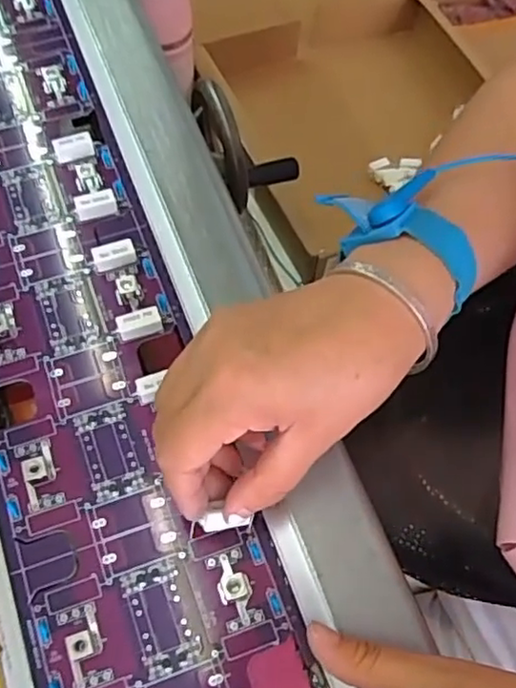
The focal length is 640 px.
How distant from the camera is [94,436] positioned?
307mm

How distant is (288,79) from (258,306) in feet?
1.798

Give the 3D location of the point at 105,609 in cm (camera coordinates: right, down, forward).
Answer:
(-6.7, 11.6, 26.7)

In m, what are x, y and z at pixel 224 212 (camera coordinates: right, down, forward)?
(-0.018, -0.071, 0.364)

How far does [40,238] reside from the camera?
1.199ft

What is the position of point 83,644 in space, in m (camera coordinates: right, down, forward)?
(-0.073, 0.125, 0.252)

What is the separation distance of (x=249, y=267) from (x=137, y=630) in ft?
0.619

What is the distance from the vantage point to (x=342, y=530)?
0.916 ft

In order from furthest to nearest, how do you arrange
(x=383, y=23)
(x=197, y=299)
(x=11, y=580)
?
(x=383, y=23), (x=197, y=299), (x=11, y=580)

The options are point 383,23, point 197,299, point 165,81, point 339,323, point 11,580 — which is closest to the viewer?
point 339,323

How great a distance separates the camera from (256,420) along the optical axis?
0.237m

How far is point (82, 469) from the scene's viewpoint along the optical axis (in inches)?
11.77

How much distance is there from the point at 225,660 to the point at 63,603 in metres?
0.075

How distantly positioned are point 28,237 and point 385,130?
0.452 metres

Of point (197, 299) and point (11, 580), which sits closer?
point (11, 580)

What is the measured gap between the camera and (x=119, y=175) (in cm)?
38.9

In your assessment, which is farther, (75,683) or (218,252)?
(218,252)

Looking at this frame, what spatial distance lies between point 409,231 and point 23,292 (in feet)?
0.665

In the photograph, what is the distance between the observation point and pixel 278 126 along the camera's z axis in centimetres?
69.0

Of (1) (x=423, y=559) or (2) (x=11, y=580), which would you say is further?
(1) (x=423, y=559)

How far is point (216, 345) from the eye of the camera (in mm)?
242

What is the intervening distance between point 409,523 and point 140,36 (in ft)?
1.121

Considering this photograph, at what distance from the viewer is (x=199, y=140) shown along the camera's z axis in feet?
1.258
